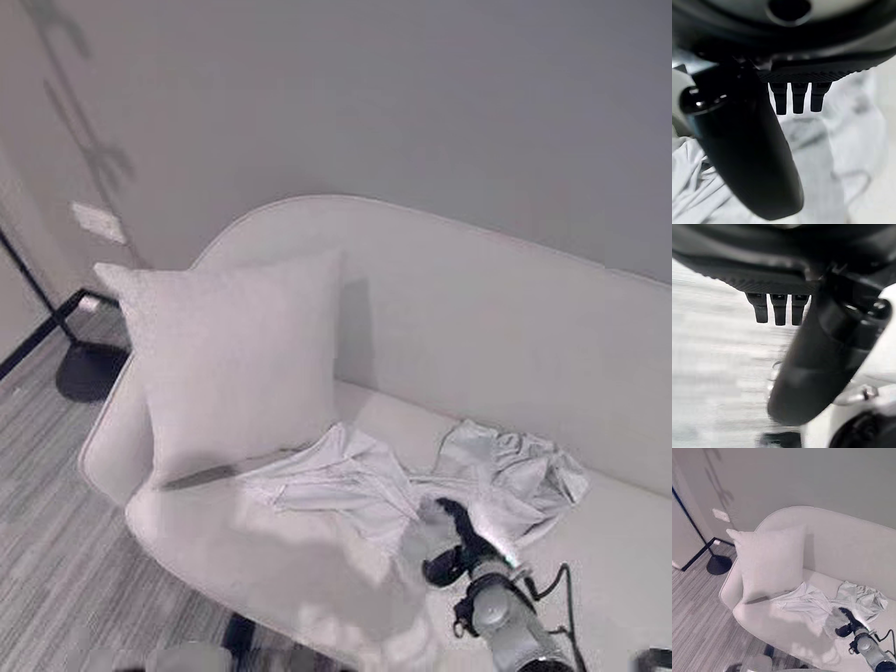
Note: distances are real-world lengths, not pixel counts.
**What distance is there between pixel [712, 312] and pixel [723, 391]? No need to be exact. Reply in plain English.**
approx 32 cm

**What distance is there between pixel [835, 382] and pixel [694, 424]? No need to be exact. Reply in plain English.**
approx 68 cm

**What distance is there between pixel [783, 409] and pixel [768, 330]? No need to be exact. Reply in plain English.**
approx 51 cm

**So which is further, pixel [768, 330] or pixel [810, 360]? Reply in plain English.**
It's pixel [768, 330].

